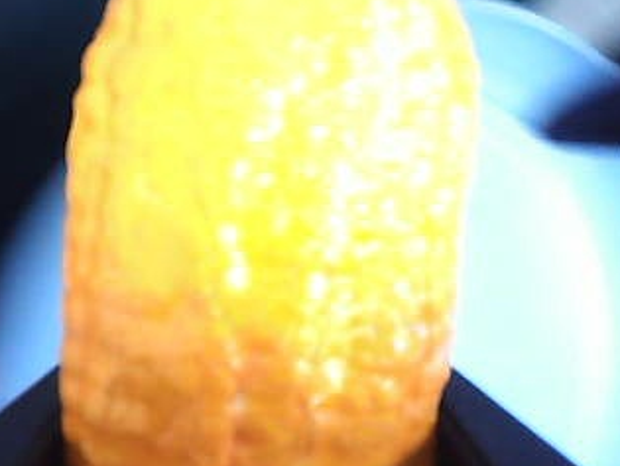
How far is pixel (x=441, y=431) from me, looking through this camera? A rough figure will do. It's roughly 0.10 m from the lens.
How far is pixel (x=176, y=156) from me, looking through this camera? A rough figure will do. It's roughly 0.08 m from the lens.
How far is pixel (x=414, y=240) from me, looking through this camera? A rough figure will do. It's roughly 0.09 m from the lens.
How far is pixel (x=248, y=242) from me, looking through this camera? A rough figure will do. It's roughly 0.08 m from the lens.
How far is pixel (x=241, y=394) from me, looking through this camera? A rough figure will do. It's roughly 0.08 m from the lens.
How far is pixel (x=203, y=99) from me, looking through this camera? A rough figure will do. It's roughly 0.08 m from the lens.
